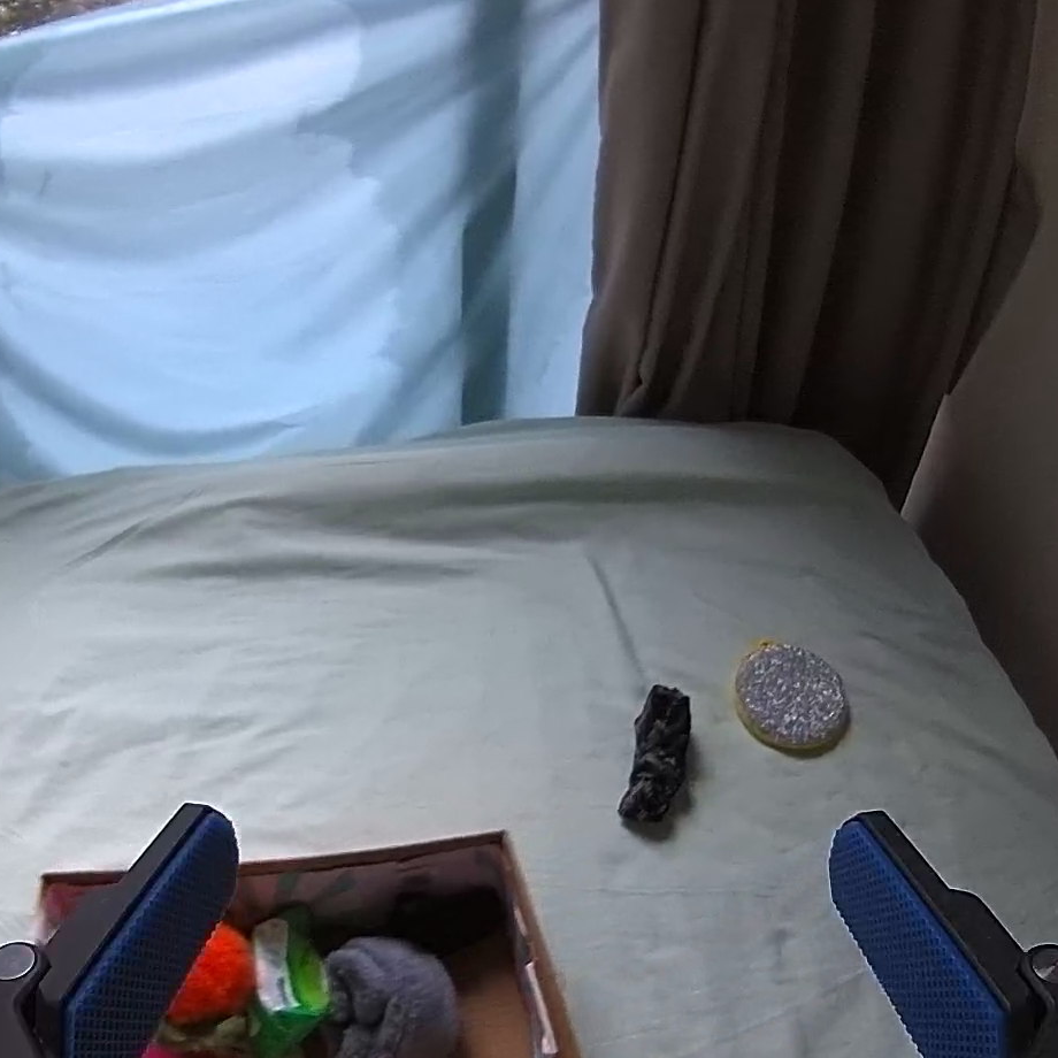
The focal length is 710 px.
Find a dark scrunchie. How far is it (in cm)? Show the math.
Position in the image: (658, 760)
Edge pixels: (645, 834), (674, 686)
Apparent span = √((674 - 645)² + (834 - 686)²) = 151 px
True span ≈ 11.8 cm
Depth = focal length × true span / apparent span = 710 × 11.8 / 151 = 55.5 cm
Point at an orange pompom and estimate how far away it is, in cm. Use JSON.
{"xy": [215, 973], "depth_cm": 33.1}
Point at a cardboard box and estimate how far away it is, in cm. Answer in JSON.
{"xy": [554, 1042], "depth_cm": 33.3}
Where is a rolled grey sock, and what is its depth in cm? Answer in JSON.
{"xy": [388, 1002], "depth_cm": 35.9}
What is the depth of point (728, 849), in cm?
50.5
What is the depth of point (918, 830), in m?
0.514
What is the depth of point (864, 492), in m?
0.828
